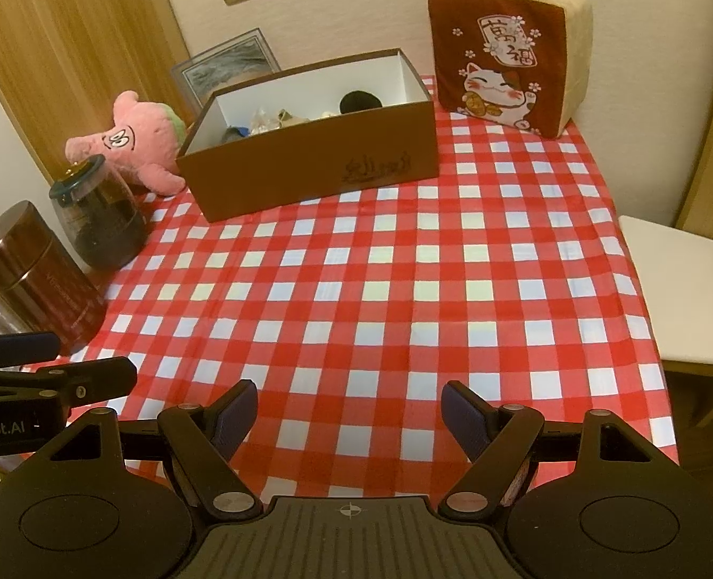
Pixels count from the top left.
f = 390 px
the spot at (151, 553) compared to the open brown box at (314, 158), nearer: spot at (151, 553)
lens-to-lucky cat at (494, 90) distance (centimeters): 54.7
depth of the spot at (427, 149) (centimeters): 49.1
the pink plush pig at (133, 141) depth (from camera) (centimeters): 55.5
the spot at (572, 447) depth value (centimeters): 8.0
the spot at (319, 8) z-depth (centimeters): 68.5
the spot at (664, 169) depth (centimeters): 78.2
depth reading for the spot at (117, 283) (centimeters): 51.5
